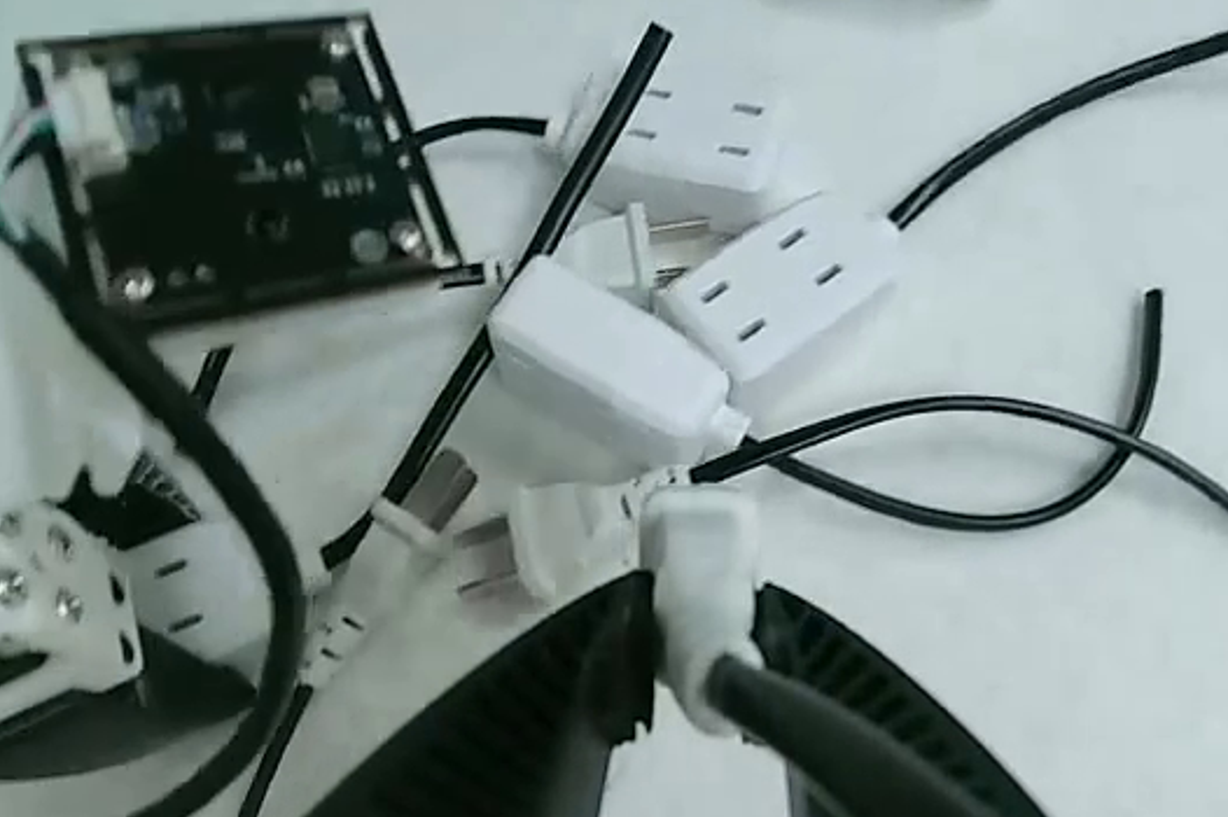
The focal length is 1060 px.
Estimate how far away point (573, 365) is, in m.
0.21
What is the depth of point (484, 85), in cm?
27.9
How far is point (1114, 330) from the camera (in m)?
0.24
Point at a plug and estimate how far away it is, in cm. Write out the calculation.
Position in the image: (787, 285)
Endpoints: (745, 234), (832, 334)
Apparent size = √((832 − 745)² + (334 − 234)²) = 133 px
True size ≈ 2.9 cm
Distance = focal length × true size / apparent size = 1060 × 2.9 / 133 = 23.1 cm
